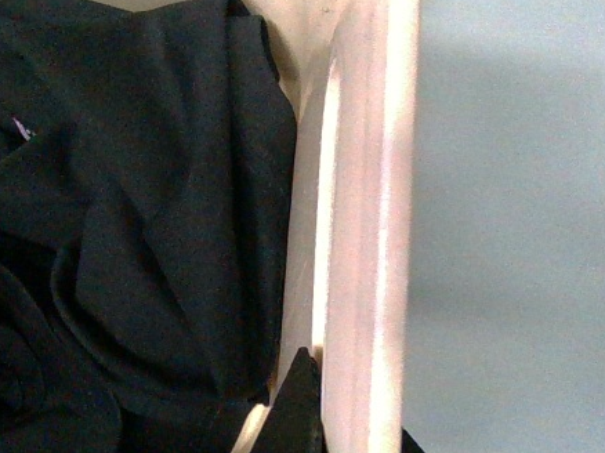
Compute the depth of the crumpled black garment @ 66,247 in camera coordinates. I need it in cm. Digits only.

22.5

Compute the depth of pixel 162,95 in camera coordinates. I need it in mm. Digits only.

207

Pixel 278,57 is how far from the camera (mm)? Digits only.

216

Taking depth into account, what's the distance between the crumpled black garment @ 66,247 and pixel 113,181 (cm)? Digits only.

4.0

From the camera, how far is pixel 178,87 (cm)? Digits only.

20.8

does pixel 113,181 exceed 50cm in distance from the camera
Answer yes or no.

no

